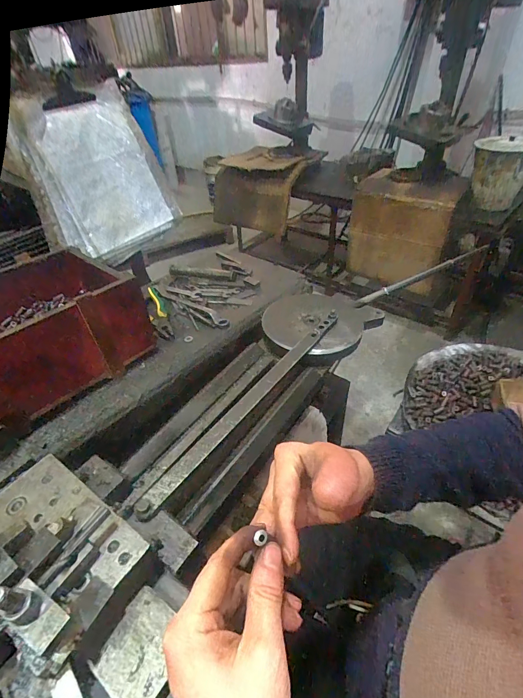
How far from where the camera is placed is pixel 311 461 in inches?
10.75

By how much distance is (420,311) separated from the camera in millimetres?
1981

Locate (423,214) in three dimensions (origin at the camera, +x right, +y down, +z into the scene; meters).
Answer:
(0.752, -0.625, 1.606)

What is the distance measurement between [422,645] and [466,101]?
2548 mm

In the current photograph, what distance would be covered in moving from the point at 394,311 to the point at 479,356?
1338mm

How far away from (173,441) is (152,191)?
0.659 metres

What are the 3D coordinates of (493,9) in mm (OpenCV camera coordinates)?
(892, -1301, 1329)

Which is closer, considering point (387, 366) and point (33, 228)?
point (33, 228)

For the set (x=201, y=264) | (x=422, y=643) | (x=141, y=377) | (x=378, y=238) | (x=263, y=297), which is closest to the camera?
(x=422, y=643)

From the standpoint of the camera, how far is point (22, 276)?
68.6cm

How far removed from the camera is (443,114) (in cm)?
165.8

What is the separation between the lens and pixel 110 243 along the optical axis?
80.9 centimetres

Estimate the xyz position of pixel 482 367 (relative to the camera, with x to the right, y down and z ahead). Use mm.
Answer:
(466, 38, 729)

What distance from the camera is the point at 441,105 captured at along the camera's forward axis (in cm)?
167.5

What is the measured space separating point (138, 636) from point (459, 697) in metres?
0.256

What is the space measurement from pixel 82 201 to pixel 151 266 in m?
0.197

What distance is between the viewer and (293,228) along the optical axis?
2.820 metres

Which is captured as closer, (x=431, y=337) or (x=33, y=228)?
(x=33, y=228)

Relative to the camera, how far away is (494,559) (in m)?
0.261

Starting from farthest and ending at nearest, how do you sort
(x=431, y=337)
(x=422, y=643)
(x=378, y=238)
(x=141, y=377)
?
(x=431, y=337) → (x=378, y=238) → (x=141, y=377) → (x=422, y=643)

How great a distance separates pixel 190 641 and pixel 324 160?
254.5cm

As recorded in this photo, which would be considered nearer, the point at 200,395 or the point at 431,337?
the point at 200,395

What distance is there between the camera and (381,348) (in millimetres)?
1891
